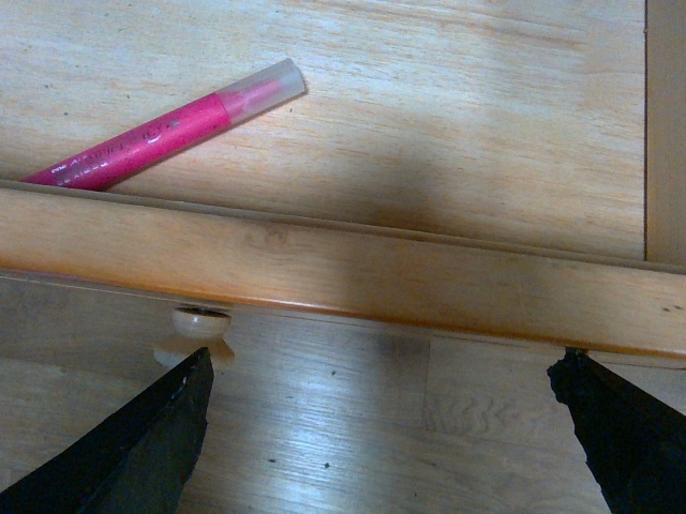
Along where the gripper points, the separation between its tips and the pink marker at (166, 131) is 84 millimeters.
In the photo, the pink marker at (166, 131) is found to the left of the gripper.
